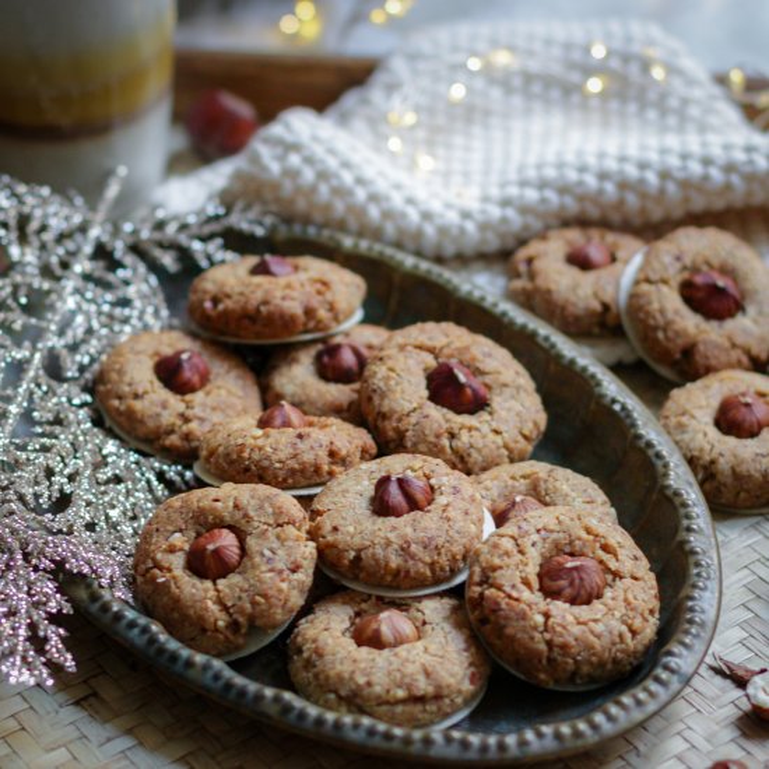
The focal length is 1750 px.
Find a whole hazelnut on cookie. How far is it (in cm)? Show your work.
Location: (572, 579)
Opposite edges: (540, 575), (604, 583)
Apparent span = sqrt((604 - 540)^2 + (583 - 575)^2) = 64 px
Actual span: about 1.5 cm
Distance = focal length * actual span / apparent span = 1750 * 1.5 / 64 = 41.0 cm
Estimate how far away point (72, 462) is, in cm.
45.9
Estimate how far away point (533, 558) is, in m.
0.416
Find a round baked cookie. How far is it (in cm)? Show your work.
Location: (389, 670)
Opposite edges: (288, 649), (488, 669)
Apparent span = sqrt((488 - 288)^2 + (669 - 649)^2) = 201 px
Actual span: about 4.6 cm
Distance = focal length * actual span / apparent span = 1750 * 4.6 / 201 = 40.0 cm
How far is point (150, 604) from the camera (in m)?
0.418
